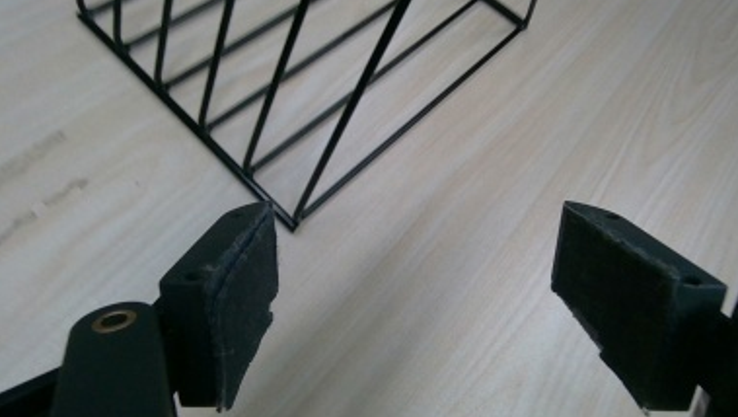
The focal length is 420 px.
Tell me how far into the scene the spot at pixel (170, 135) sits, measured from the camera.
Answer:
It's roughly 20.1 cm from the lens.
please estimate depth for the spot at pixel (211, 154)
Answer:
I'd estimate 20.0 cm.
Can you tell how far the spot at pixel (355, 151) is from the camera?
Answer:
Looks like 21.2 cm.
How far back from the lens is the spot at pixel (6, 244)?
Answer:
Somewhere near 17.2 cm.
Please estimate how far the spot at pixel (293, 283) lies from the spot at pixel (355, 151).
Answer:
About 7.2 cm, straight-line.
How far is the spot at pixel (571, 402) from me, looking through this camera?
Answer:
That's 17.9 cm.
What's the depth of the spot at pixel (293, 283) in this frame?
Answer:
Close to 18.2 cm.
